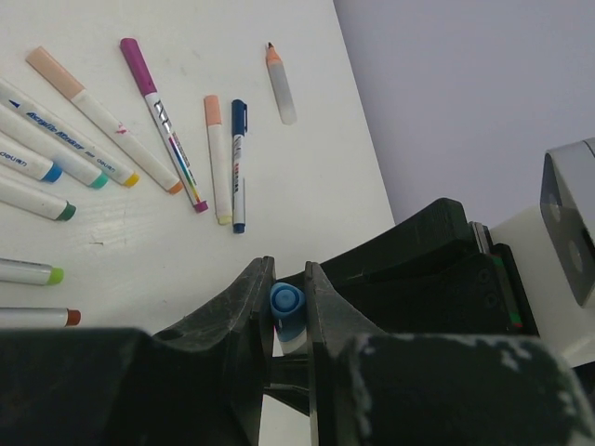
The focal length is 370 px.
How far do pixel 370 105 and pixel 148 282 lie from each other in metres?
0.648

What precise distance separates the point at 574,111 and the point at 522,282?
61.2 centimetres

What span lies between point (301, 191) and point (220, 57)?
176 mm

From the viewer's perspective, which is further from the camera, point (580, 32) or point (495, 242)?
point (580, 32)

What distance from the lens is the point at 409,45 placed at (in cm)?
70.7

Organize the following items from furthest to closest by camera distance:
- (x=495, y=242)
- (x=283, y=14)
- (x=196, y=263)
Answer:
(x=283, y=14)
(x=196, y=263)
(x=495, y=242)

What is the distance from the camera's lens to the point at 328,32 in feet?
2.156

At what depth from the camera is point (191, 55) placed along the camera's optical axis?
0.336 meters

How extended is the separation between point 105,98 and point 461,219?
0.246 m

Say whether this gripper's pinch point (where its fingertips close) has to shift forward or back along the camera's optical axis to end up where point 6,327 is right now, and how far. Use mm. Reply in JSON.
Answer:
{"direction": "forward", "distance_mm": 26}

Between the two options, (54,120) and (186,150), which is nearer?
(54,120)

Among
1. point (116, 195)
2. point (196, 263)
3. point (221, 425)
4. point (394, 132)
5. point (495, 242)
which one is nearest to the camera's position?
point (221, 425)

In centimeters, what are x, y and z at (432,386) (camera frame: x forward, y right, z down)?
(3.1, 1.1, 1.4)

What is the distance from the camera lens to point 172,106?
304 mm

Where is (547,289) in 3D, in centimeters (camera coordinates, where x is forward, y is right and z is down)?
(13.3, 9.1, 2.3)

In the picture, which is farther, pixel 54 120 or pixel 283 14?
pixel 283 14

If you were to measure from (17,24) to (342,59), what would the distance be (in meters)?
0.566

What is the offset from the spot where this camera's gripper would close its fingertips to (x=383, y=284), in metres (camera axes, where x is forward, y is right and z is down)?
(0.015, 0.042, 0.010)

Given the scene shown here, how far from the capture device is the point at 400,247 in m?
0.157

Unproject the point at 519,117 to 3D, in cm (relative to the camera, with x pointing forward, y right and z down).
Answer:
(63.1, 38.2, -19.1)

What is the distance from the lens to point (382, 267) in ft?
0.517

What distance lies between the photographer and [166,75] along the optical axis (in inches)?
12.06

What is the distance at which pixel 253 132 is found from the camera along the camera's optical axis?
0.394 m

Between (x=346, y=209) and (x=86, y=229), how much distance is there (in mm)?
387

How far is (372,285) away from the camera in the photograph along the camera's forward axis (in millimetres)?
165

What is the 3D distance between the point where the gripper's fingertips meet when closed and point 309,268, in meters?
0.021

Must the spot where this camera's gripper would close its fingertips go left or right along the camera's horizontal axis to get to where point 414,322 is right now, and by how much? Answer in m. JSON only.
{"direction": "right", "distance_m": 0.056}
